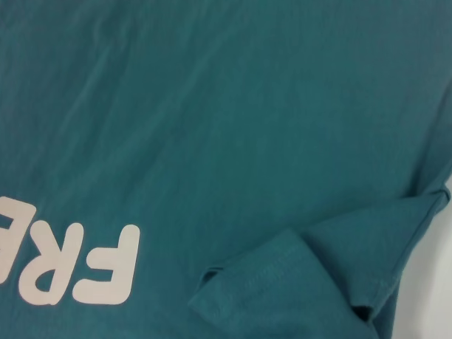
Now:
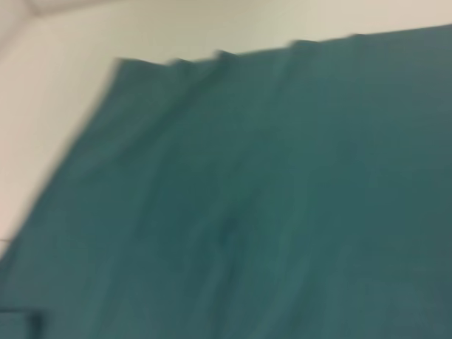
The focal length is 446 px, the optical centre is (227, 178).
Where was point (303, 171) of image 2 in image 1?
out of view
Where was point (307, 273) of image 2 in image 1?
[219, 75]
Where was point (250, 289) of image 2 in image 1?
[155, 91]
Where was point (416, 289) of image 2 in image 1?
[330, 94]
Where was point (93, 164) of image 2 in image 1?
out of view
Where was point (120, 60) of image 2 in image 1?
out of view
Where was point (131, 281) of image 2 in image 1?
[16, 77]
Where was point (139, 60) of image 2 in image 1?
out of view
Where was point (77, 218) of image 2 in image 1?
out of view
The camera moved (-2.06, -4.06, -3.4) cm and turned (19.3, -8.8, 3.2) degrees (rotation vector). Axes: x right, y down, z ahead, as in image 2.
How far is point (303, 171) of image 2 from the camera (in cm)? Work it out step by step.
Match in image 1: out of view, so can't triangulate
Depth: about 43.3 cm
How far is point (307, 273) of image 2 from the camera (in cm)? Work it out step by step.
Match in image 1: (219, 75)
Lens distortion: small
Without the rotation = (219, 75) rotated by (-19.3, 8.8, -3.2) degrees = (286, 226)
Disparity in y = 226 - 273 = -47 px
Pixels from centre = 226 - 178 = 48 px
Depth = (focal length * move down - pixels from centre * move ahead) / disparity = (446 * (-4.06) - 48 * (-3.4)) / (-47) = (-1810.76 - (-163.2)) / (-47) = -1647.56 / (-47) = 35.1 cm
